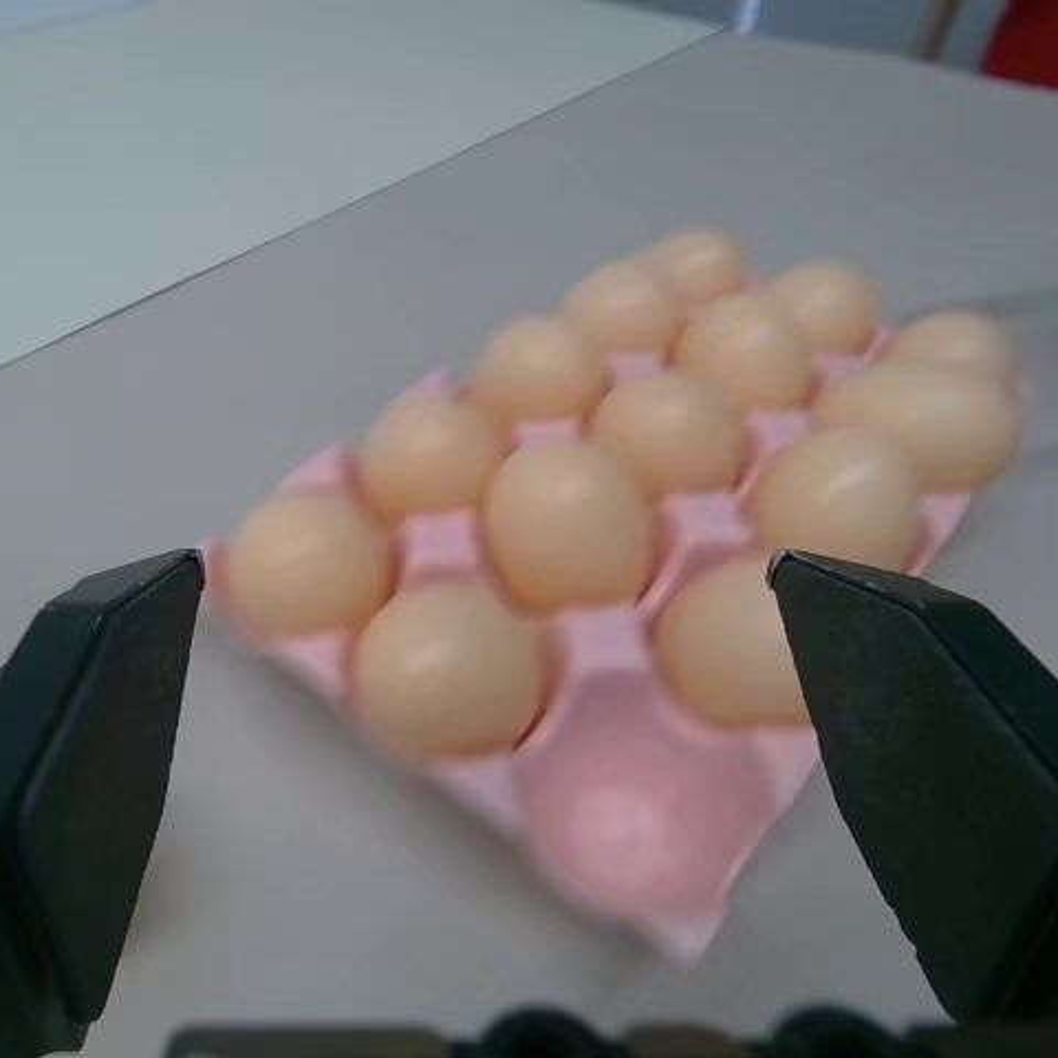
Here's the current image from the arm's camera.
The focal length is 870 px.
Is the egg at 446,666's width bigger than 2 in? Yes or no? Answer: No.
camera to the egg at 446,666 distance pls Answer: Depth: 163 mm.
